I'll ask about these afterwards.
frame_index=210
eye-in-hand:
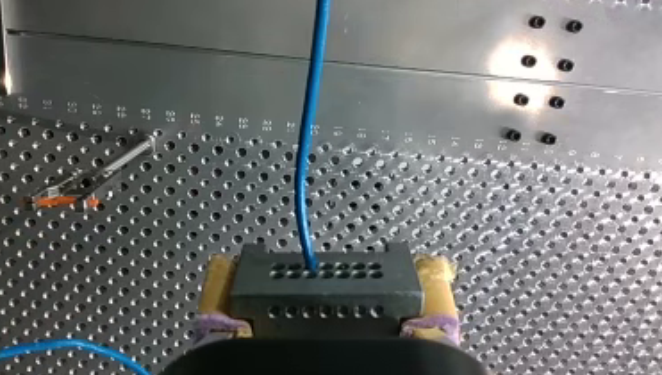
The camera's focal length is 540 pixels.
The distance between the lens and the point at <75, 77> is 43.4cm.
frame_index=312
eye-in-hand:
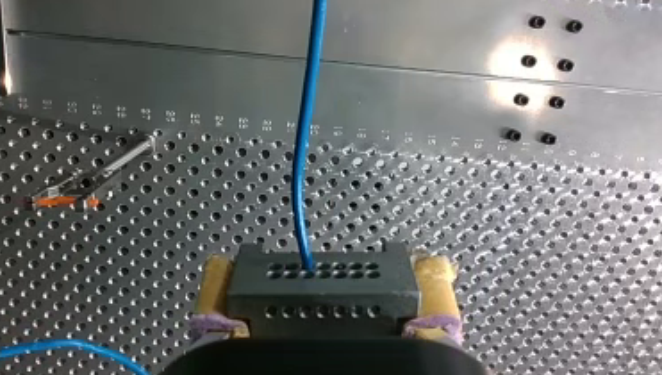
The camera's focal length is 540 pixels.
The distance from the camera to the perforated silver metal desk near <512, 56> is 43.8cm.
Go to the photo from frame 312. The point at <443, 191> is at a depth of 47.2cm.
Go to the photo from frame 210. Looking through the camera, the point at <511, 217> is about 48.0cm away.
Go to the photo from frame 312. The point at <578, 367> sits 52.6cm from the camera.
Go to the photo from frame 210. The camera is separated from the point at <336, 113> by 44.8cm.
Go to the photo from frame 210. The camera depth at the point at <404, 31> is 43.0cm.
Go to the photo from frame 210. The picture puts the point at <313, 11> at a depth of 42.4cm.
